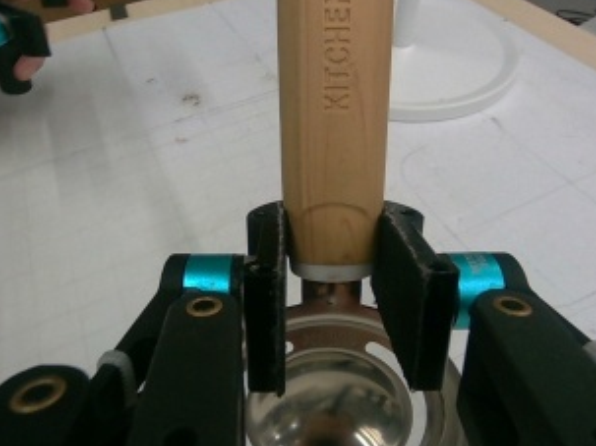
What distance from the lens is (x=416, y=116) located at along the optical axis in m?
0.336

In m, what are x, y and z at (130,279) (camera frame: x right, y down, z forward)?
(-0.100, 0.034, 0.252)

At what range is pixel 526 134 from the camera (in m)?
0.326

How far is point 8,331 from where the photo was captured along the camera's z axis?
0.765 feet

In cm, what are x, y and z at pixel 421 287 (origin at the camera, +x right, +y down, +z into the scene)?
(2.1, 1.1, 7.4)

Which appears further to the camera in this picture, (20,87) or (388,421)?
(20,87)

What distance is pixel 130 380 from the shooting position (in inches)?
2.46

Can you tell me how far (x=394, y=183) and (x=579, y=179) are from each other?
0.411 feet

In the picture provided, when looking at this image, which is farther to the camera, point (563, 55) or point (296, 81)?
point (563, 55)

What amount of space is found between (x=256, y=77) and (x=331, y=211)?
32.1cm

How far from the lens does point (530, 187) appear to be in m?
0.290

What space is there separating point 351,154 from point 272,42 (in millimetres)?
375

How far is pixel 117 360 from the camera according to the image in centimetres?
6.2

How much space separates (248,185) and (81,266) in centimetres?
11.9

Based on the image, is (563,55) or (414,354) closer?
(414,354)

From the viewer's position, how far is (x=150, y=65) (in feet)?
1.336

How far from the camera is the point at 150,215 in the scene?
285mm
